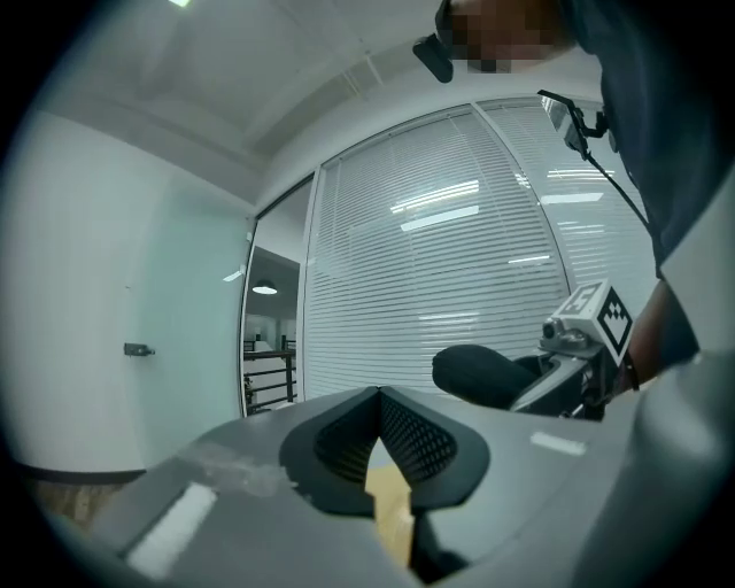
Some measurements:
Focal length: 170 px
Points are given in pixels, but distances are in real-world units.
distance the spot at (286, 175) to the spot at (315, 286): 120.5 centimetres
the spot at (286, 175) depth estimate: 128.0 centimetres
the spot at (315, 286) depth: 85.4 centimetres
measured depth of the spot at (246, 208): 140.9 centimetres
